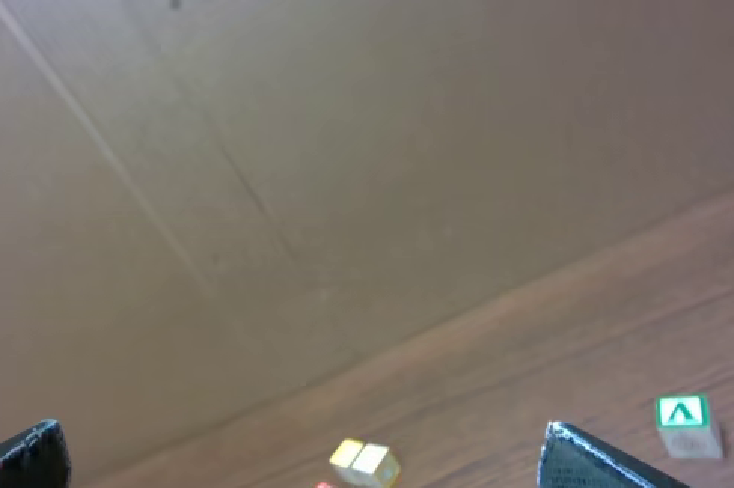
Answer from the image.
Input: The block near (x=689, y=430) sideways from the fingers: how far?
[A] left: 10.4 in
[B] right: 10.4 in
Output: [B] right: 10.4 in
Input: Along the approach axis, how far is the block near (x=689, y=430) ahead of the jaws?
[A] 7.3 in
[B] 3.3 in
Output: [A] 7.3 in
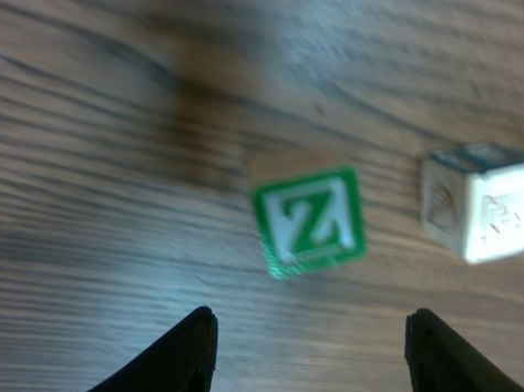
Input: The block near (x=487, y=181) sideways from the fingers: how far?
[A] right: 2.1 in
[B] left: 2.1 in
Output: [A] right: 2.1 in
Input: Along the approach axis, how far is the block near (x=487, y=181) ahead of the jaws?
[A] 0.4 in
[B] 1.1 in
[C] 0.7 in
Output: [B] 1.1 in
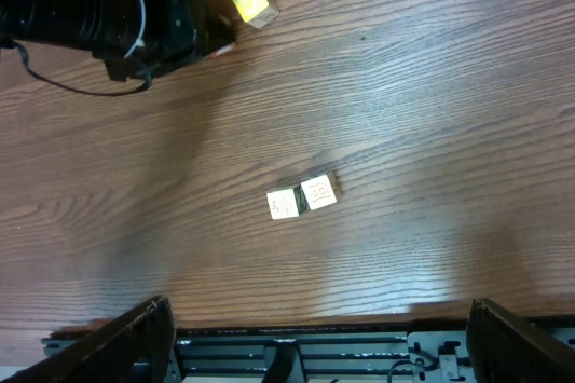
Input: Along the approach axis, how far is the block near (x=319, y=188) ahead of the jaws?
[A] 9.9 in
[B] 45.8 in
[C] 4.6 in
[D] 21.3 in
Output: [A] 9.9 in
